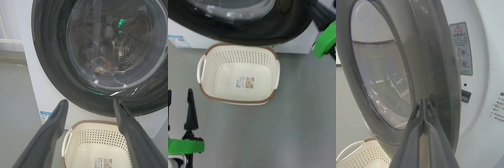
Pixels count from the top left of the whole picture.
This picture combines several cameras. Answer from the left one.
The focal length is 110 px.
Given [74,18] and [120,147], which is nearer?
[74,18]

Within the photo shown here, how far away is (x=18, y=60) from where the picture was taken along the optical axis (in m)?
1.13

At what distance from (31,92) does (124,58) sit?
0.70 metres

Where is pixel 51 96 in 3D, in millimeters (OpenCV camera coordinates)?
(-131, 49, 468)

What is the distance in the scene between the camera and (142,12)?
28.4cm

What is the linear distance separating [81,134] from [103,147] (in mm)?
121

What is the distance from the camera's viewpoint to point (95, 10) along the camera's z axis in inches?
11.96

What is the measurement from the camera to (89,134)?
508 millimetres

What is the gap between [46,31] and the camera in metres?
0.31

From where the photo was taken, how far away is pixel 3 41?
1.17 m

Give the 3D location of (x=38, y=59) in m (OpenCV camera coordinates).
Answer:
(-0.139, -0.076, 0.359)

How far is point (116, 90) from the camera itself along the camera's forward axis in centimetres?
39.4

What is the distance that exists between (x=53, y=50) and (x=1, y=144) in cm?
48.8

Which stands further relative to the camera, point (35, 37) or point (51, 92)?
point (51, 92)

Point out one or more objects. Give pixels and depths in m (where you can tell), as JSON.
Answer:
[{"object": "basket", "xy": [89, 122], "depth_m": 0.482}, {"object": "clothes", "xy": [106, 65]}]

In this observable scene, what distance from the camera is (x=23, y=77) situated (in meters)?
1.01

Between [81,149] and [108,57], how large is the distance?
41.0 cm
